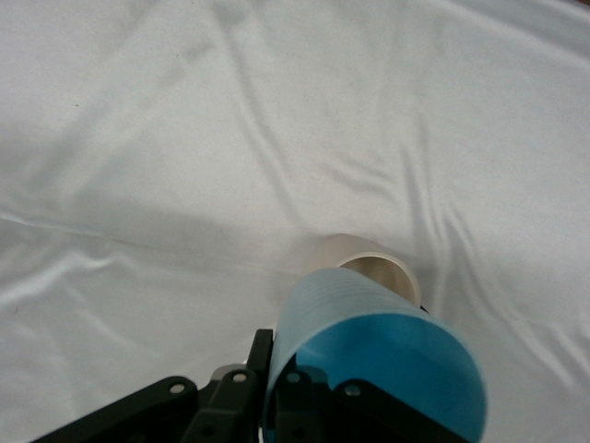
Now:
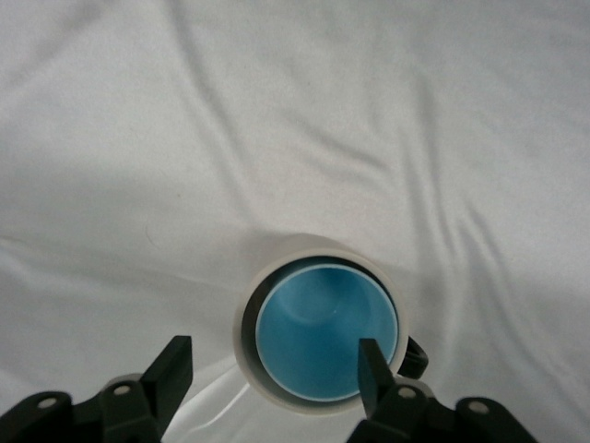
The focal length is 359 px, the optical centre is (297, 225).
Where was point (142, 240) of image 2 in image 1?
[219, 239]
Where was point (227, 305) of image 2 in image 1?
[281, 282]
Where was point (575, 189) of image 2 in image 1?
[526, 191]
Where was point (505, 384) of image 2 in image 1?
[475, 328]
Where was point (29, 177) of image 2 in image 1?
[135, 196]
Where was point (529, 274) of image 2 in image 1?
[493, 252]
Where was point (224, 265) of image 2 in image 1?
[279, 254]
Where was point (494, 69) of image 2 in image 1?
[471, 106]
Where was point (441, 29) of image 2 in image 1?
[433, 78]
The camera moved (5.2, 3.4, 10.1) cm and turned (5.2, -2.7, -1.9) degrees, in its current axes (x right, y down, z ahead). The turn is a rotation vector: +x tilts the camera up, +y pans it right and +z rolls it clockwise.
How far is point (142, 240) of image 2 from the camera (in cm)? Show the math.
Same point in image 1: (219, 239)
Lens distortion: small
Without the rotation = (219, 239) rotated by (-5.2, 2.7, 1.9) degrees = (235, 269)
Parallax in x = 235 − 142 = 93 px
Pixels from centre = 235 − 297 = -62 px
Depth = (focal length × move right − pixels from centre × move ahead) ÷ parallax = (359 × 5.2 − (-62) × 10.1) ÷ 93 = (1866.8 − (-626.2)) ÷ 93 = 2493 ÷ 93 = 26.8 cm
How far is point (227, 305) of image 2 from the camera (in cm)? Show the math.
Same point in image 1: (281, 282)
Lens distortion: small
Without the rotation = (281, 282) rotated by (-5.2, 2.7, 1.9) degrees = (295, 316)
Parallax in x = 295 − 227 = 68 px
Pixels from centre = 295 − 297 = -2 px
Depth = (focal length × move right − pixels from centre × move ahead) ÷ parallax = (359 × 5.2 − (-2) × 10.1) ÷ 68 = (1866.8 − (-20.2)) ÷ 68 = 1887 ÷ 68 = 27.8 cm
